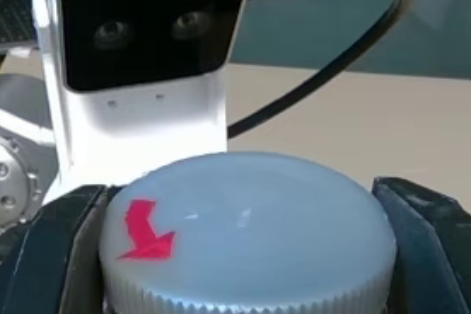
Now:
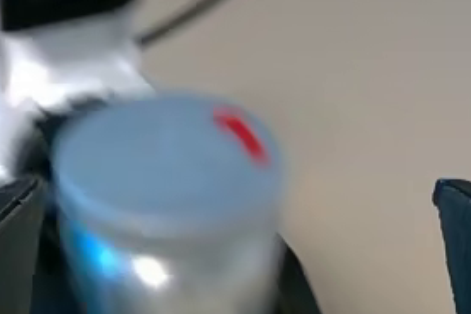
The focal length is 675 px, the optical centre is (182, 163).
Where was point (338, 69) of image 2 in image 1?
hidden
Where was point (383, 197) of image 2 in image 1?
out of view
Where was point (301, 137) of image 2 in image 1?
hidden
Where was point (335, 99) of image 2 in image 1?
hidden
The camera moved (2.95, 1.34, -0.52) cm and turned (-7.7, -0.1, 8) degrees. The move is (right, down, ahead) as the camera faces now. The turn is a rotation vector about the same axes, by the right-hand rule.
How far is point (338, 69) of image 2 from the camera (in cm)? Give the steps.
In image 1: hidden, so can't triangulate
Depth ≈ 51.6 cm
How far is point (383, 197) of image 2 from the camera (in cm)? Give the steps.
In image 1: out of view, so can't triangulate
Depth ≈ 39.5 cm
